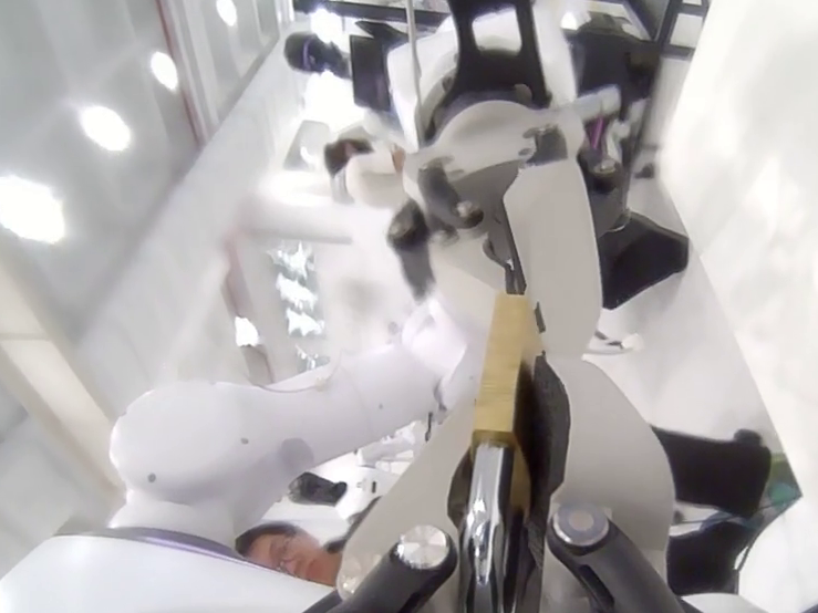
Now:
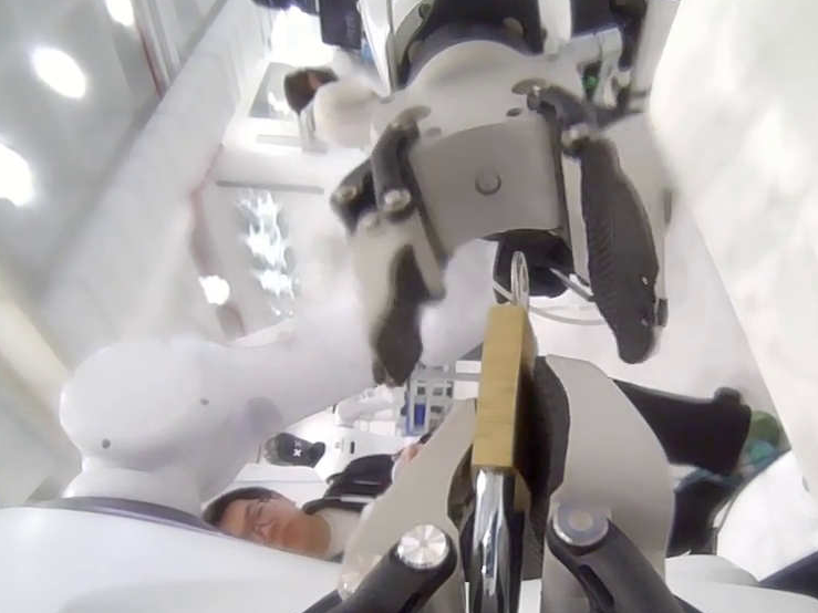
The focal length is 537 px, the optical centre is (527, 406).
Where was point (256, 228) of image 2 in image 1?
[286, 275]
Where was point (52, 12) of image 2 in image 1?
[99, 72]
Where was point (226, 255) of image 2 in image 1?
[258, 300]
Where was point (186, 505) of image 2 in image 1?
[222, 537]
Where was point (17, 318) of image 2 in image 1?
[55, 358]
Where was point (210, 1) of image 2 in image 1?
[248, 63]
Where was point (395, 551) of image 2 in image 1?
on the gripper
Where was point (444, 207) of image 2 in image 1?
moved
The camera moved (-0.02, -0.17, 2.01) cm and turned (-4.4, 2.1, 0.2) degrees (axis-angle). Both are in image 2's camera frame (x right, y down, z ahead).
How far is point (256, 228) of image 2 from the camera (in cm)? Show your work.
In image 1: (286, 275)
Lens distortion: small
Without the rotation = (286, 275) rotated by (4.4, -2.1, -0.2) degrees = (256, 229)
Shift in y = 229 - 228 = 1 px, too small to triangulate
Estimated depth: about 453.9 cm
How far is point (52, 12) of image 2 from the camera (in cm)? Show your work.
In image 1: (99, 72)
Lens distortion: too large to triangulate
Estimated depth: about 284.5 cm
